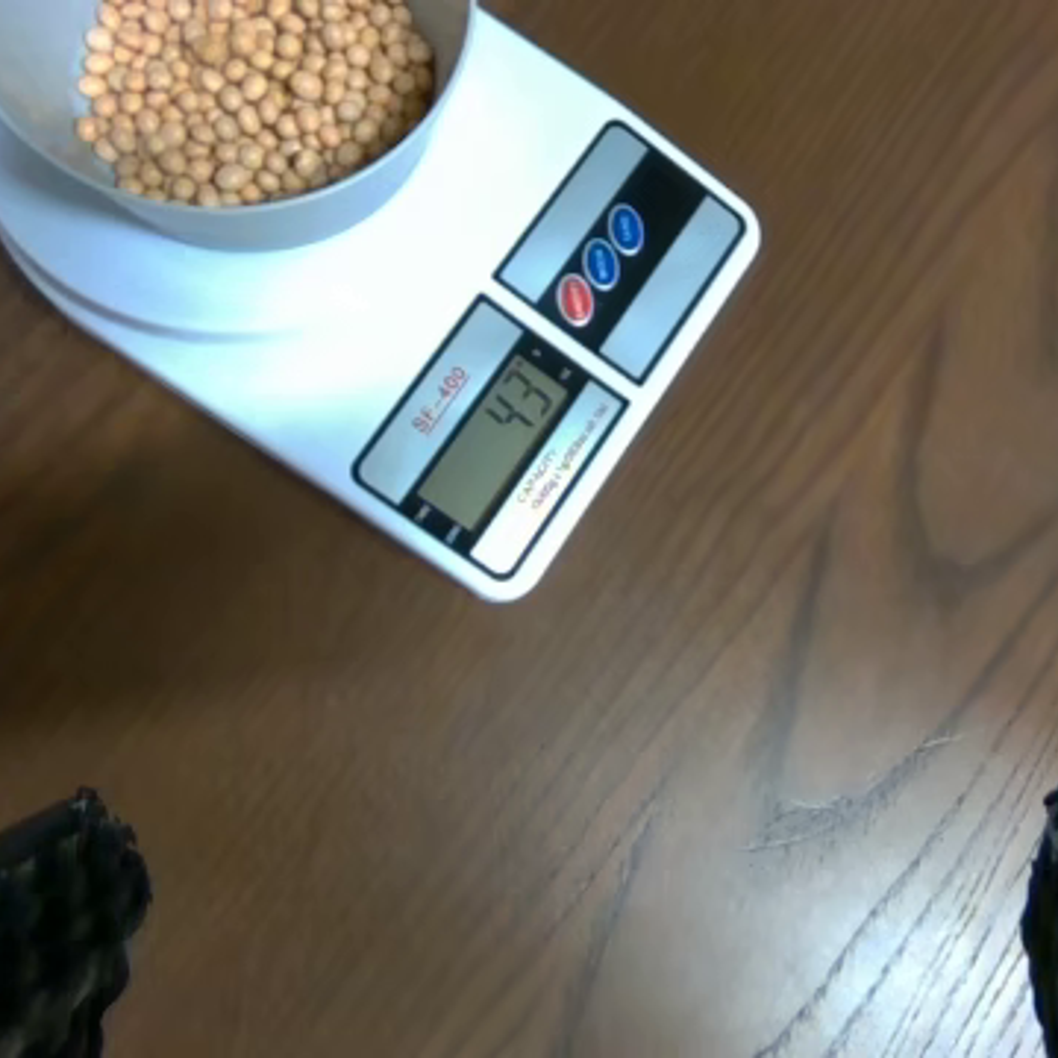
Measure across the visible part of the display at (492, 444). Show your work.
Real size: about 5.0 cm
Opposite edges: (444, 511), (543, 375)
Apparent size = sqrt((543 - 444)^2 + (511 - 375)^2) = 168 px
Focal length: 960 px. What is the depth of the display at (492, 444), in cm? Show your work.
Depth = focal length * real size / apparent size = 960 * 5.0 / 168 = 28.6 cm
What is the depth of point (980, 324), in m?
0.330
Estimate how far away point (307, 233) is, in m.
0.242
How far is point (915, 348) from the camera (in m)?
0.325
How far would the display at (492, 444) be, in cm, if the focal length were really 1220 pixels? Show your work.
Depth = focal length * real size / apparent size = 1220 * 5.0 / 168 = 36.3 cm
